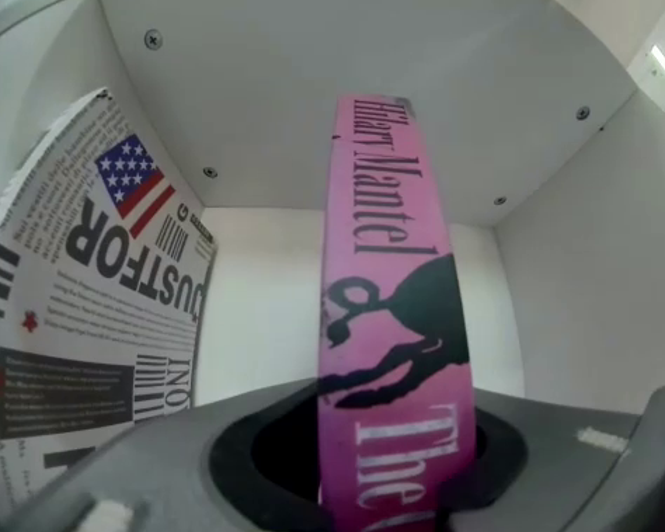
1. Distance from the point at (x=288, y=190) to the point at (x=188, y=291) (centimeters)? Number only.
13.6
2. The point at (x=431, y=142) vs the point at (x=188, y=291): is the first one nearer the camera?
Yep
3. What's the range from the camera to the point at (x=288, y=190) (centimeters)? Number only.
21.7
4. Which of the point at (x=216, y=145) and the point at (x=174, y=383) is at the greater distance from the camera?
point at (x=216, y=145)
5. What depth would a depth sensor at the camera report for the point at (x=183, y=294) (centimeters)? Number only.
16.4
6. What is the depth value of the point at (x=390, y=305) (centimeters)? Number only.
6.1
